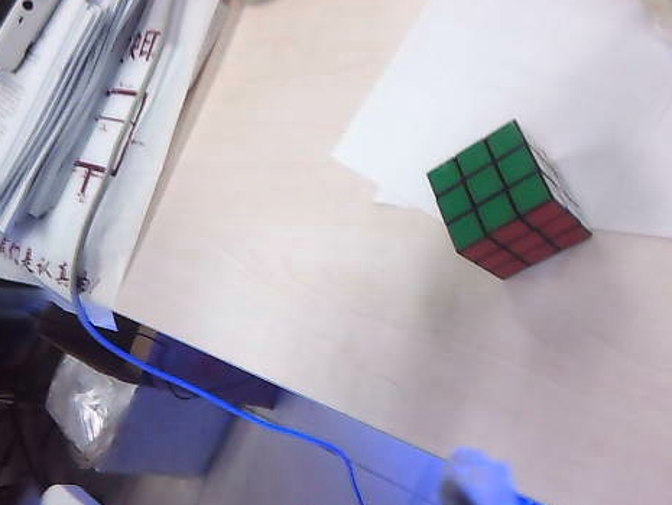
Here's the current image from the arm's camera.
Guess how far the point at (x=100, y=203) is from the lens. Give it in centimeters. 67.9
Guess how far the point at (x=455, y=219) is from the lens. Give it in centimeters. 36.6
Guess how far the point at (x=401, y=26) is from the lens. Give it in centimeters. 52.5
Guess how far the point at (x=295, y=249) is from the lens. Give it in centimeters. 51.7
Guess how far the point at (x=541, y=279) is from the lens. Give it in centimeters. 38.9
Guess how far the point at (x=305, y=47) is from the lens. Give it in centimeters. 59.1
